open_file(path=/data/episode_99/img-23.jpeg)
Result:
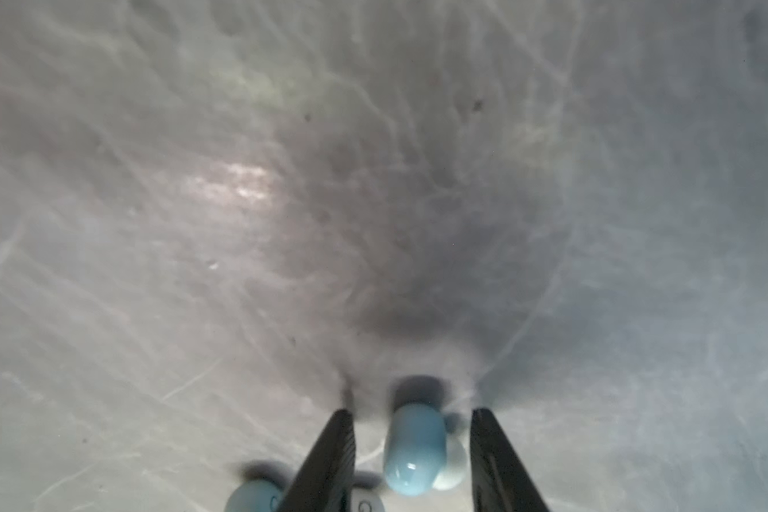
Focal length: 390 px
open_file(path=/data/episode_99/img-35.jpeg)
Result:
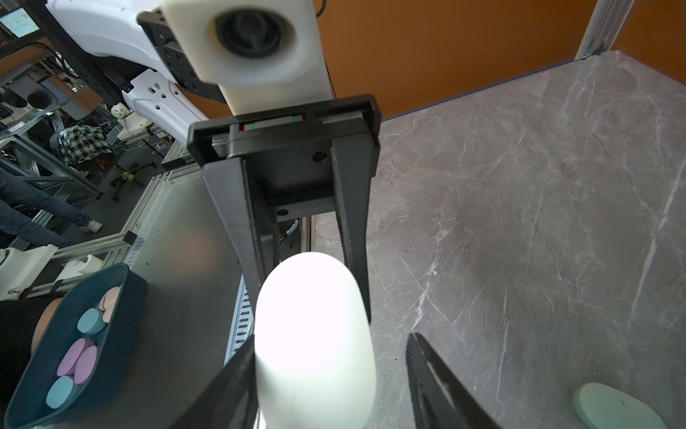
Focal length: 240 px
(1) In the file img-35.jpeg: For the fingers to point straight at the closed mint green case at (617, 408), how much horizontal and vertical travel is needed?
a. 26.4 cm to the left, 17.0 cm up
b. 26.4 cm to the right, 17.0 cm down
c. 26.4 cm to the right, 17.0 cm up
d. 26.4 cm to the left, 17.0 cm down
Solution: b
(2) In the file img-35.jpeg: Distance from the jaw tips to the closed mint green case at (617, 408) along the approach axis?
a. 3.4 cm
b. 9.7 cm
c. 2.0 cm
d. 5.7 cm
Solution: d
